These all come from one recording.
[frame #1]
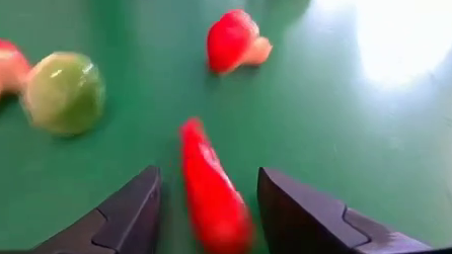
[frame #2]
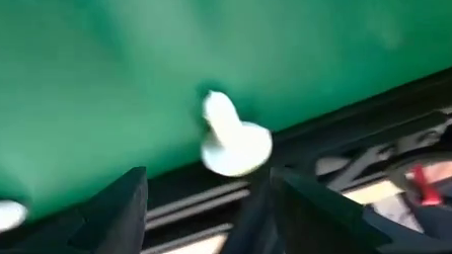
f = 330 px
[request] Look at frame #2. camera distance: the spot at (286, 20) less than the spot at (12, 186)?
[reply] Yes.
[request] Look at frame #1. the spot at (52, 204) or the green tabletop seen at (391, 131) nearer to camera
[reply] The spot at (52, 204).
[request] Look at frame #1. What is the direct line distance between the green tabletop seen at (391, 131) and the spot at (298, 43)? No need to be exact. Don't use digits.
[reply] Three inches.
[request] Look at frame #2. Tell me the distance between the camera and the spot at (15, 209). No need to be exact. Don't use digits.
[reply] Six inches.
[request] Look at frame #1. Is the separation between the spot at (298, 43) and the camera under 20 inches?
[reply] Yes.
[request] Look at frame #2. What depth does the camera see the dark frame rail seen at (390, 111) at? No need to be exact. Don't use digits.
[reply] Six inches.
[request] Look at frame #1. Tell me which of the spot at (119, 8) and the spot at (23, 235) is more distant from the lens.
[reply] The spot at (119, 8).
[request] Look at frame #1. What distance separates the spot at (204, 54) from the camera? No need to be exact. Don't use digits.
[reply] Seven inches.
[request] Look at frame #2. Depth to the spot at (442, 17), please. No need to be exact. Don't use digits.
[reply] Five inches.
